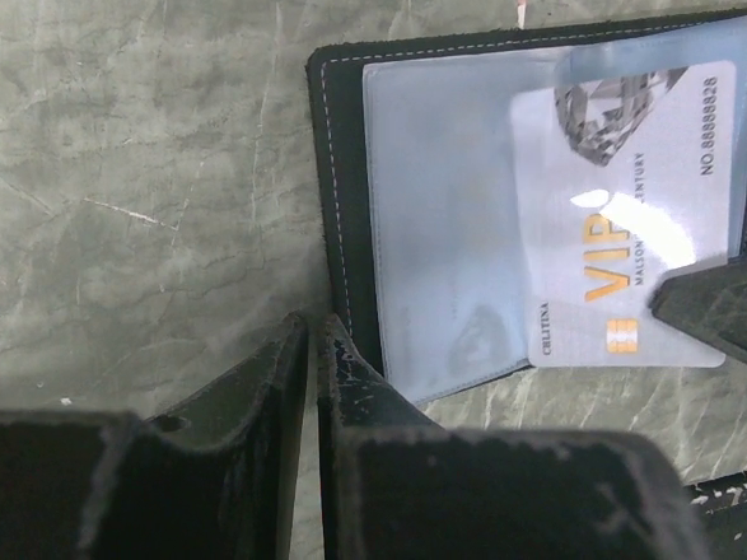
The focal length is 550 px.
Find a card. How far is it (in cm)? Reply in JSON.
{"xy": [621, 139], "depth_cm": 15.6}
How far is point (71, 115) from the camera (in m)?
0.12
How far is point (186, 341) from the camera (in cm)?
14.4
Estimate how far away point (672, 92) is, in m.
0.16
